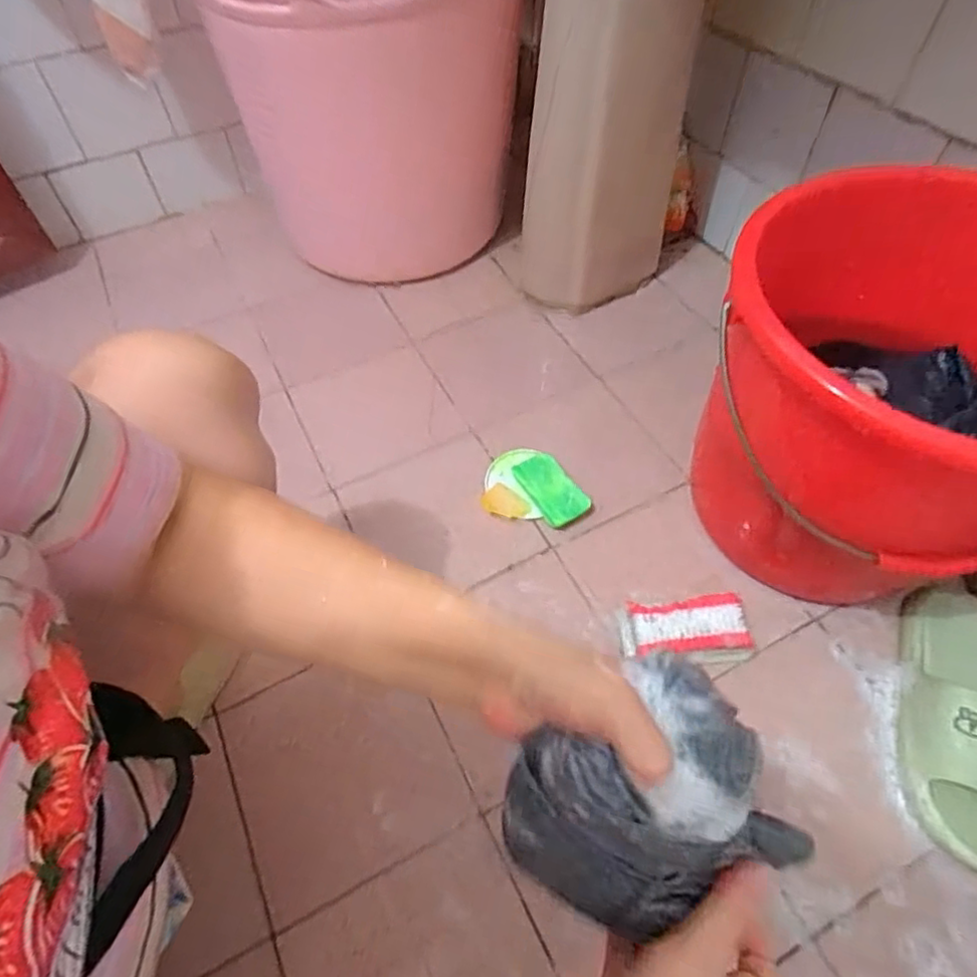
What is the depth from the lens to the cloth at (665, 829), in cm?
31.0
